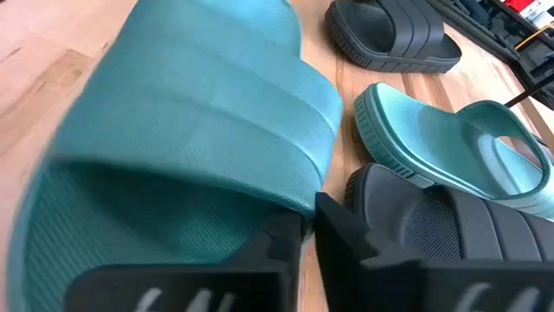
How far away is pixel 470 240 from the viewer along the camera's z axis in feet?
0.476

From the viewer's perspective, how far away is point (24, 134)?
0.122 m

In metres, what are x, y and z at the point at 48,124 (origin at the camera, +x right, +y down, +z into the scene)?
(-0.109, -0.015, 0.129)

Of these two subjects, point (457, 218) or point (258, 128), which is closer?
point (258, 128)

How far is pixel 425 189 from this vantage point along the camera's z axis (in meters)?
0.186

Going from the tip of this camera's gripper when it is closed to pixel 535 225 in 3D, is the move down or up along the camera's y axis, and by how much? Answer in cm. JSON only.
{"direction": "down", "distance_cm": 2.2}

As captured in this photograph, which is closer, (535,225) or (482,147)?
(535,225)

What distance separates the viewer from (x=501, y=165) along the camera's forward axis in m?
0.267

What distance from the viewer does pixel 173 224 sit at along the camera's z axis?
0.101m

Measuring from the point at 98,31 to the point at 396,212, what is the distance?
0.695 feet

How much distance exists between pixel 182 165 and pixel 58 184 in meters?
0.042

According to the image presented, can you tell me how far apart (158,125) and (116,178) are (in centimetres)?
2.5

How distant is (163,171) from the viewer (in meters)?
0.085

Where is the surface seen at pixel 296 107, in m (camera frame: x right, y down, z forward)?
(0.006, -0.022, 0.124)

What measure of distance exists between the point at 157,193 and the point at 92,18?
0.145 m

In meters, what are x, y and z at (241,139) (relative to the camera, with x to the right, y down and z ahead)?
(-0.015, -0.006, 0.099)

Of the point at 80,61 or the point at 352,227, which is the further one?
the point at 80,61

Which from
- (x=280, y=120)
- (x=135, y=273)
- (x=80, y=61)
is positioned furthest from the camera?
(x=80, y=61)

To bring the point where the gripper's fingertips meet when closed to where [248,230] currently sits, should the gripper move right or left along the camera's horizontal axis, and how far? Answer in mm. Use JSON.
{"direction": "left", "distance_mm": 24}

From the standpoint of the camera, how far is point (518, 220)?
0.524 feet

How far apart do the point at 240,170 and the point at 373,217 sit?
93 millimetres

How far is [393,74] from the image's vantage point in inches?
13.15

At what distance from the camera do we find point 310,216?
0.306ft

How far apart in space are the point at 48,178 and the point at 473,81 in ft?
1.876

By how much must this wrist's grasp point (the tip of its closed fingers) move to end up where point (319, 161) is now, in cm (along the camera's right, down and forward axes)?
(0.4, -1.6, 0.3)

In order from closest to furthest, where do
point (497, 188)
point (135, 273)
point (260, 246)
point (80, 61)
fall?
point (135, 273) → point (260, 246) → point (80, 61) → point (497, 188)

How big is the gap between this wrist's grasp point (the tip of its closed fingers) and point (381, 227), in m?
0.063
